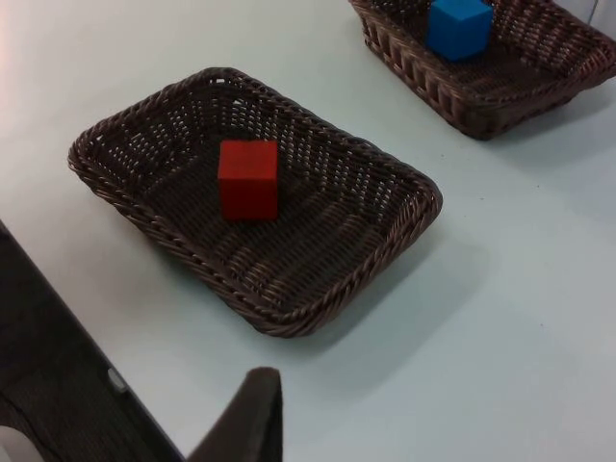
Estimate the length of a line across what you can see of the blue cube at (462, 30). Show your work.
Physical span: about 6.6 cm
Edges: (428, 30), (489, 30)
Span in pixels = 489 - 428 = 61 px
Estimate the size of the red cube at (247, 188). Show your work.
Physical span: about 6.6 cm
Edges: (247, 141), (247, 218)
Span in pixels = 218 - 141 = 77 px
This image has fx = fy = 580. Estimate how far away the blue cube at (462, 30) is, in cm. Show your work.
Distance = focal length * physical span / span in pixels = 580 * 6.6 / 61 = 62.8 cm
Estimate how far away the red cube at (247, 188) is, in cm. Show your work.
Distance = focal length * physical span / span in pixels = 580 * 6.6 / 77 = 49.7 cm
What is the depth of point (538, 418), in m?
0.404
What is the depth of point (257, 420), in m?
0.091
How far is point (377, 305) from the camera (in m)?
0.467
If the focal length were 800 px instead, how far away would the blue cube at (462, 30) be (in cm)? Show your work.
Distance = focal length * physical span / span in pixels = 800 * 6.6 / 61 = 86.6 cm
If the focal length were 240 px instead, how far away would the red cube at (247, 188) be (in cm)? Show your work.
Distance = focal length * physical span / span in pixels = 240 * 6.6 / 77 = 20.6 cm
